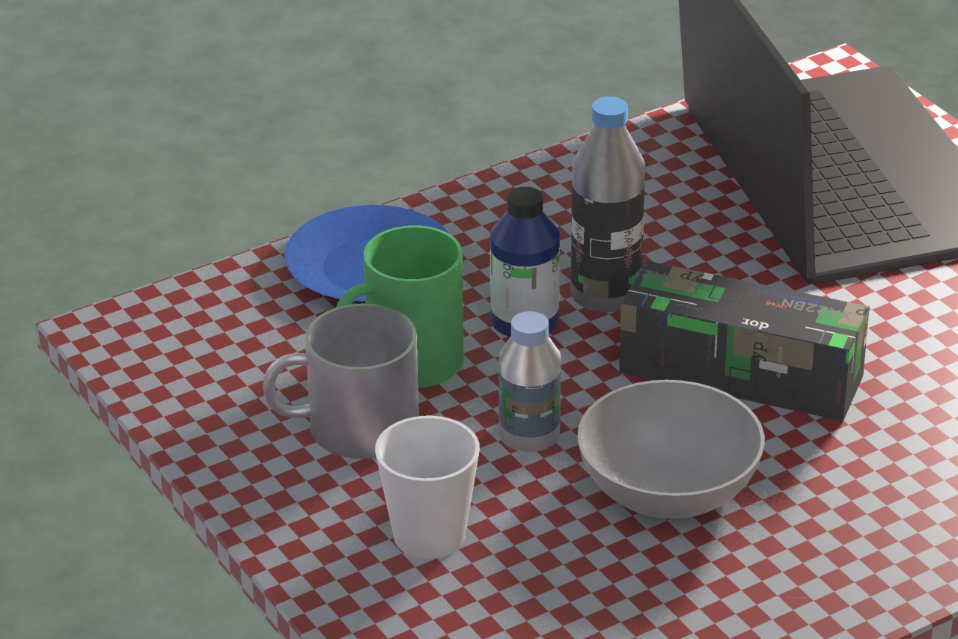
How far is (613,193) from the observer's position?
2.348 m

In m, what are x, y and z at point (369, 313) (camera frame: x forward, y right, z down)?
(2.279, -0.090, -0.005)

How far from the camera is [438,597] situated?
2.120m

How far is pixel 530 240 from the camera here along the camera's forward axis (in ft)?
7.667

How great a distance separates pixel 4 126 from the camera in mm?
3947

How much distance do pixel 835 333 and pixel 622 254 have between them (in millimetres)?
217

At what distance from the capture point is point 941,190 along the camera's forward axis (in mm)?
2551

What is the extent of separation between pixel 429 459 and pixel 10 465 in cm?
126.3

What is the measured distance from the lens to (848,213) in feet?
8.272

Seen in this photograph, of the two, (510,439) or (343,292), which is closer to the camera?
(510,439)

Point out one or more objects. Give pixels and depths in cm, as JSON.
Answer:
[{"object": "mug", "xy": [353, 377], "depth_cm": 220.9}, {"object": "bottle", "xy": [606, 210], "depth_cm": 235.8}]

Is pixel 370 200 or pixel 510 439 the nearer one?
pixel 510 439

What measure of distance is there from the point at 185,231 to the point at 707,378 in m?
1.536

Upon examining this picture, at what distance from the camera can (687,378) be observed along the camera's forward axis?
2.325m

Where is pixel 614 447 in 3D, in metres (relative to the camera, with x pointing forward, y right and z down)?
(2.240, 0.109, 0.103)

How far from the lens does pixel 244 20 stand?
4.188 m

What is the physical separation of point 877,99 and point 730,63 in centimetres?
23.6

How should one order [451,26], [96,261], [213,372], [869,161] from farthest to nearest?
[451,26] > [96,261] > [869,161] > [213,372]
